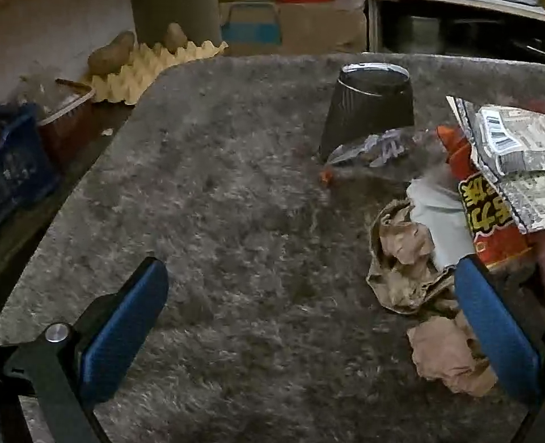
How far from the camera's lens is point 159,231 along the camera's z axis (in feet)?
0.80

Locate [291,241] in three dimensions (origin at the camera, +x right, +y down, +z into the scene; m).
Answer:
(0.012, 0.013, 0.227)

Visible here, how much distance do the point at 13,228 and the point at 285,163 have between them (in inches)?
15.43

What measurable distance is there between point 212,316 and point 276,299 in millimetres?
37

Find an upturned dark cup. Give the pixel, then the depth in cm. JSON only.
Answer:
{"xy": [369, 110], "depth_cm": 23.3}

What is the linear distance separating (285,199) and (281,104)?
0.14 m

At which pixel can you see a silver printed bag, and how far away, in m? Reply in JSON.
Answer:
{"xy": [536, 164], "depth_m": 0.146}

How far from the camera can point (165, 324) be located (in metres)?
0.19

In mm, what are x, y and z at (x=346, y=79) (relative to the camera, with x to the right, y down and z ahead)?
(54, -105, 241)

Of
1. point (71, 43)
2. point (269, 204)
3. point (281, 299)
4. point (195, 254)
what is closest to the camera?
point (281, 299)

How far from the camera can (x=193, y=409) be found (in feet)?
0.50

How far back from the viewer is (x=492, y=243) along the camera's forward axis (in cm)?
17.9

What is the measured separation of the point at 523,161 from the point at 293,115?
232 mm

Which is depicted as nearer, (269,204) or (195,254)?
(195,254)

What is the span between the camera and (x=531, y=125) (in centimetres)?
16.8

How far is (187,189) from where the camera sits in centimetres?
27.3

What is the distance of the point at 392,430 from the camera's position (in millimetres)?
135

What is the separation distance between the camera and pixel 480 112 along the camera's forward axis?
0.17m

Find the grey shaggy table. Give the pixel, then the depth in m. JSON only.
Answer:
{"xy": [224, 210], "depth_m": 0.253}
